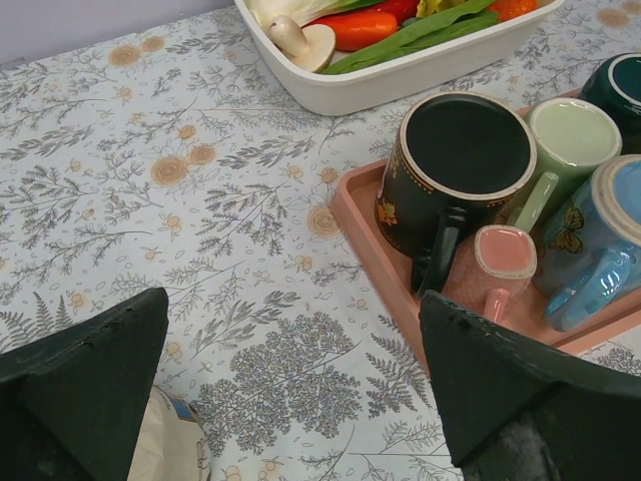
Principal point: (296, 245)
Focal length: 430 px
> Position of the small cup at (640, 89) w.r.t. the fingertips, camera axes x right, y up, z forward, in metres.
0.304, 0.155, 0.224
> Could you work out the 3D offset from the gripper's fingertips to the blue butterfly mug? Three numbers please, in metres, along the camera axes: x right, y up, z forward.
0.227, 0.032, 0.133
